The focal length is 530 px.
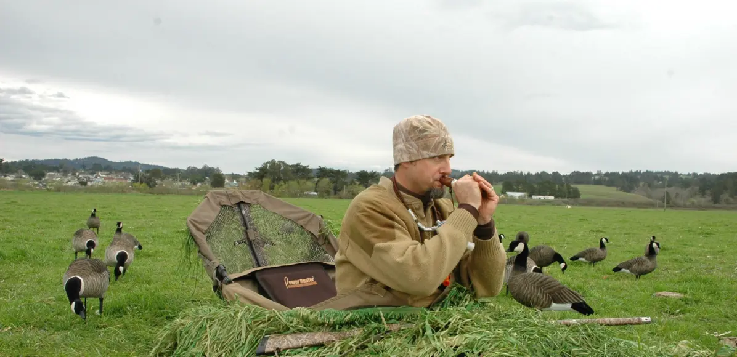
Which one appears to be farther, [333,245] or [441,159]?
[333,245]

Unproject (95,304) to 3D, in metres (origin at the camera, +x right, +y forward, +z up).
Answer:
(-4.29, 8.39, -1.98)

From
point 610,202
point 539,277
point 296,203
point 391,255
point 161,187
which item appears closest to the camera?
point 391,255

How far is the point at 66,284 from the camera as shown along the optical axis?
25.1 ft

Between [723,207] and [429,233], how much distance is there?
3248 inches

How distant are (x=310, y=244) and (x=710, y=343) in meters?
5.56

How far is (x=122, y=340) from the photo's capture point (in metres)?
6.46

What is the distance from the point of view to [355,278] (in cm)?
389

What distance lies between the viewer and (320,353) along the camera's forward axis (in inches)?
137

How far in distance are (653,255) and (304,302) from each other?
10425 millimetres

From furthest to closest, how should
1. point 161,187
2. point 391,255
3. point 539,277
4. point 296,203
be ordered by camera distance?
point 161,187 → point 296,203 → point 539,277 → point 391,255

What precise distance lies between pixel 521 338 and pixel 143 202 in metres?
36.8

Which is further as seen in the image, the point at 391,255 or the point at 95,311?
the point at 95,311

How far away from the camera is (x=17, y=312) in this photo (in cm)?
744

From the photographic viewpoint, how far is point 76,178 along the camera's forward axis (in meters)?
74.6

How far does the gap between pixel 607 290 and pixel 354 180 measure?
661 inches

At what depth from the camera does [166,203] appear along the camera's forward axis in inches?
1415

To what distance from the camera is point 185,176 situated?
66062 millimetres

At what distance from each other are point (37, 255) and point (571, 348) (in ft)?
42.3

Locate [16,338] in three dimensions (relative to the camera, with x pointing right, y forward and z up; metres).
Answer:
(-4.16, 6.31, -1.89)

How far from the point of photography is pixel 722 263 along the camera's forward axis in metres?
15.0

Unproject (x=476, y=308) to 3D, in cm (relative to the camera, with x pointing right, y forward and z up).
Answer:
(80, 396, -97)

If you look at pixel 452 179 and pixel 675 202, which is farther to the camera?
pixel 675 202
